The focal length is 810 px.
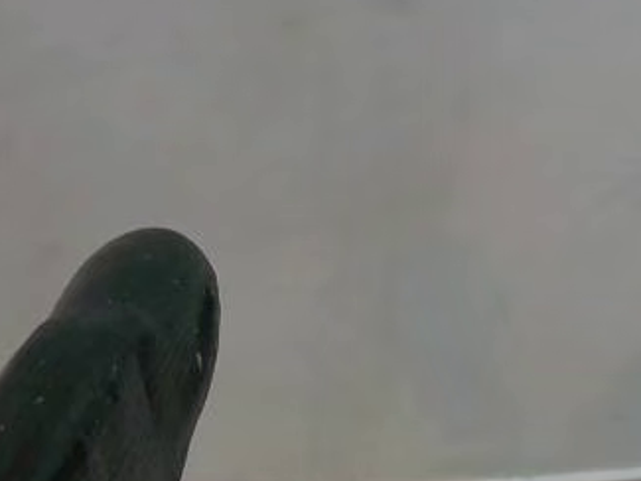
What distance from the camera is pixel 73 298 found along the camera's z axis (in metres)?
0.086

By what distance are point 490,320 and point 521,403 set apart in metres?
0.156

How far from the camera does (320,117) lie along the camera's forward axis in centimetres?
61.2

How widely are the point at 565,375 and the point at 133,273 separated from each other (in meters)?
0.850

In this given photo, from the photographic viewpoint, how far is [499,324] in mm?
801

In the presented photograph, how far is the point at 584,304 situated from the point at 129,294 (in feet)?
2.552

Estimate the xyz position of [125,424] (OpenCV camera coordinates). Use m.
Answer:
(-0.017, 0.016, 0.072)

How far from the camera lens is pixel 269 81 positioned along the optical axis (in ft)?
1.925

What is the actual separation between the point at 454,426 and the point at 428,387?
0.293 feet

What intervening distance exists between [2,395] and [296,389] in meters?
0.764

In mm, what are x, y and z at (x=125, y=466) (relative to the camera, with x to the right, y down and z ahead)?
(-17, 20, 73)

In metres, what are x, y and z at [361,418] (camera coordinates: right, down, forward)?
(0.046, 0.197, 0.868)

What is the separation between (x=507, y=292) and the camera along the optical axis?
0.774m

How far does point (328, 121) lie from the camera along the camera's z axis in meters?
0.616

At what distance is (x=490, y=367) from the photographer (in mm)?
842

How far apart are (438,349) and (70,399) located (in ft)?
2.512

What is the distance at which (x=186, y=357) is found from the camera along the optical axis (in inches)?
3.48

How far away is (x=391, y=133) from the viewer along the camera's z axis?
2.064 feet
